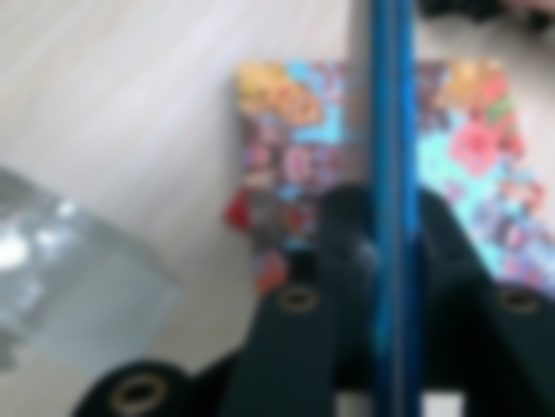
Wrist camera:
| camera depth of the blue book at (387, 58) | 8.9 cm. |
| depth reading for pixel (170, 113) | 42.9 cm. |
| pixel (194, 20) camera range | 45.6 cm. |
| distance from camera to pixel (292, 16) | 46.7 cm. |
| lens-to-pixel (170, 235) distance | 40.1 cm. |
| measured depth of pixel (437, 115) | 41.6 cm. |
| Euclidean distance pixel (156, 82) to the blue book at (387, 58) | 37.8 cm. |
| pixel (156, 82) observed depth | 43.6 cm. |
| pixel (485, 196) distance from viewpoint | 39.6 cm. |
